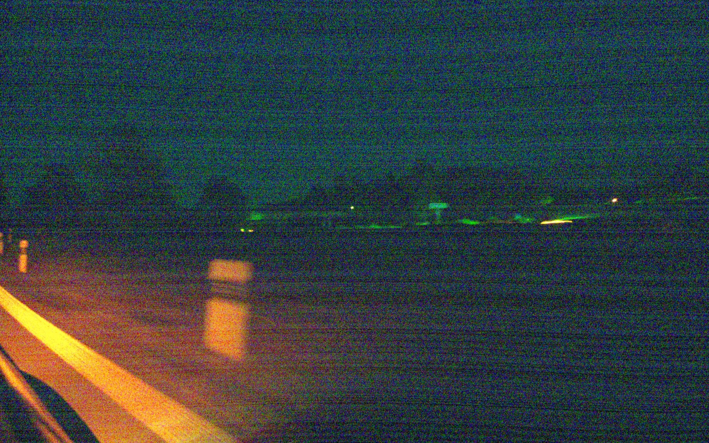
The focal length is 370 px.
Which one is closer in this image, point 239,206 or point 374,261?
point 374,261

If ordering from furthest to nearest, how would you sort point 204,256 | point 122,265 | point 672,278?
point 204,256 → point 122,265 → point 672,278

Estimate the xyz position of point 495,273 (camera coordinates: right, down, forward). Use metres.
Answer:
(4.08, 1.45, 10.29)

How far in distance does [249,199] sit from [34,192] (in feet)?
123

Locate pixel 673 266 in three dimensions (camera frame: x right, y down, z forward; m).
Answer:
(9.95, 1.37, 11.29)

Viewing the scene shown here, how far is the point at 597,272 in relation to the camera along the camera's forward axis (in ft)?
32.5

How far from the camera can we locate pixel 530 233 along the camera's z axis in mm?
30675

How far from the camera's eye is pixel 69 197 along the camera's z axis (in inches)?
2669

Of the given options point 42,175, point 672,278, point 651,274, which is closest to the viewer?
point 672,278

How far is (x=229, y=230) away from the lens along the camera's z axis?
2537 inches

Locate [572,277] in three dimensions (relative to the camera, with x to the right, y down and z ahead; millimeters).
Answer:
(5513, 1367, 9079)

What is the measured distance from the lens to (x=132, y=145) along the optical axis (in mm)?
35624

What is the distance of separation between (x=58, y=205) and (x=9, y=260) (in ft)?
208

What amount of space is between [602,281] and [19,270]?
58.3 ft

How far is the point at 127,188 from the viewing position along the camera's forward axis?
112 ft

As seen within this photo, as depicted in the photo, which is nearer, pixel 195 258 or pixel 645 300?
pixel 645 300

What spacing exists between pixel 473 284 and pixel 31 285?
1101 cm

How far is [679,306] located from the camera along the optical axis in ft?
19.4

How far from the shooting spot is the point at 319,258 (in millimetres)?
17888

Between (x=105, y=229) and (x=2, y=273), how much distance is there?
27.9m

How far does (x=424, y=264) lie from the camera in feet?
43.4

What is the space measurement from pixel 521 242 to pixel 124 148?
3504 centimetres

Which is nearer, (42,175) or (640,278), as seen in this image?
(640,278)
